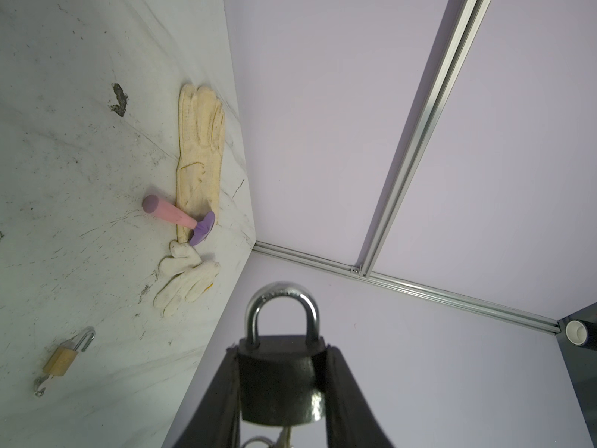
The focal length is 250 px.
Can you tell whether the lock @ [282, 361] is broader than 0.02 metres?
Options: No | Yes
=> Yes
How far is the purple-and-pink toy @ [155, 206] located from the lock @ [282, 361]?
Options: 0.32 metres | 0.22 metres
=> 0.32 metres
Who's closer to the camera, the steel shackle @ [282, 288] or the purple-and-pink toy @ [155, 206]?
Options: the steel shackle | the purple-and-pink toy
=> the steel shackle
